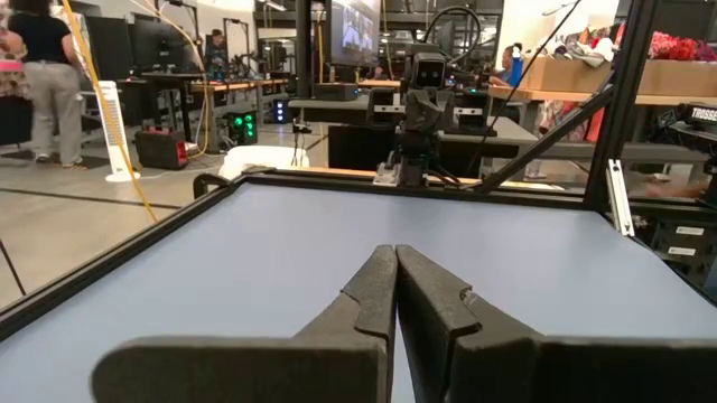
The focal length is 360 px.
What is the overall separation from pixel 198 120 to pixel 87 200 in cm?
143.7

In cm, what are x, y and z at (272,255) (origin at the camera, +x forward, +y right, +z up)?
(50.3, -12.3, -7.0)

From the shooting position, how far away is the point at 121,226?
2.493 metres

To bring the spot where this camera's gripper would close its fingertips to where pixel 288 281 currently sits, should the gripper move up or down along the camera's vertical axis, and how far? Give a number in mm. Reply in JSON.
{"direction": "down", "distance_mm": 74}

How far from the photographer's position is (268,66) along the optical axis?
14.808 feet

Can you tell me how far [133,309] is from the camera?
387mm

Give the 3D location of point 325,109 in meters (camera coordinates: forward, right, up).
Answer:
(1.173, -0.116, 0.311)

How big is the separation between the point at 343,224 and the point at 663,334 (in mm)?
427

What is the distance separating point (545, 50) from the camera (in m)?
1.897

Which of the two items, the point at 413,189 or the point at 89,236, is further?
the point at 89,236

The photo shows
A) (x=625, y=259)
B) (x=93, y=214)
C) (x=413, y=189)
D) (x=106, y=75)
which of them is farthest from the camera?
(x=106, y=75)

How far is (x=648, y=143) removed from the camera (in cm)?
226.5

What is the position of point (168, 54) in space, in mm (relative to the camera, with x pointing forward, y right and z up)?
(3585, -1923, 1507)

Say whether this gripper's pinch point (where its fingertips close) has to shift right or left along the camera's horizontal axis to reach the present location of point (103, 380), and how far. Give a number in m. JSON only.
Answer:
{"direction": "left", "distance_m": 0.037}

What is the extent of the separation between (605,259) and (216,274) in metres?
0.533

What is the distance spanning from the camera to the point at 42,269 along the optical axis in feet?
6.499

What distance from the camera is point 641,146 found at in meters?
2.210

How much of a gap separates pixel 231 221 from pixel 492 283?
0.420m

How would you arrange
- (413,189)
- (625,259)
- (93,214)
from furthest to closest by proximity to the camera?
(93,214) → (413,189) → (625,259)

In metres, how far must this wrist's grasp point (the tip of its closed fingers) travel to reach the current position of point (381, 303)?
0.040

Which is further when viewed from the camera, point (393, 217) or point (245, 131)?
point (245, 131)

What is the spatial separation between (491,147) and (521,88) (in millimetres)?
1250

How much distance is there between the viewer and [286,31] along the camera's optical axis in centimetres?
465.4

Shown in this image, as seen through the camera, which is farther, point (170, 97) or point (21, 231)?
point (170, 97)

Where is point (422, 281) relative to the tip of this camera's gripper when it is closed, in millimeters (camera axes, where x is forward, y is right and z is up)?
(-28, 4, 2)

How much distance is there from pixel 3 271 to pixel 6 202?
1.304m

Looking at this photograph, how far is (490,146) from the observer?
40.09 inches
